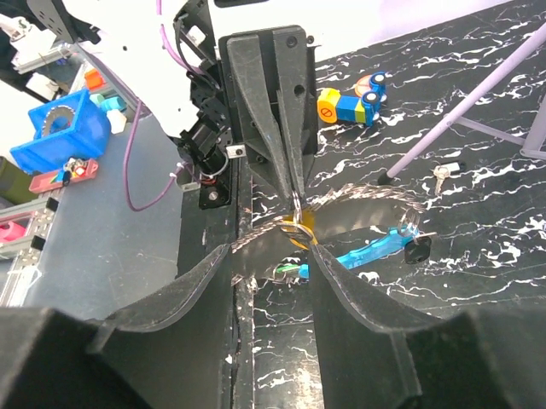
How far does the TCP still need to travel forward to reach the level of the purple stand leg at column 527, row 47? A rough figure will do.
26 centimeters
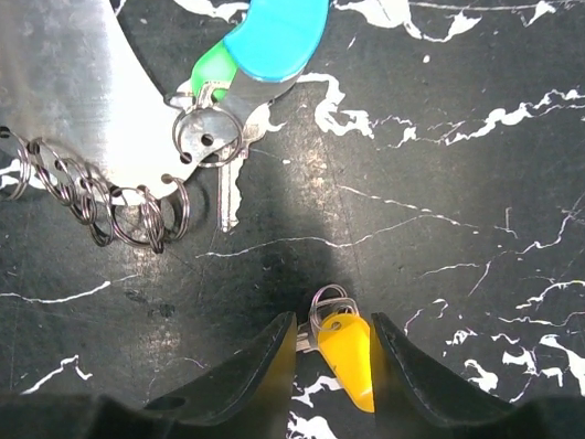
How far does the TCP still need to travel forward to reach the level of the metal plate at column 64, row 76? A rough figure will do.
6 centimeters
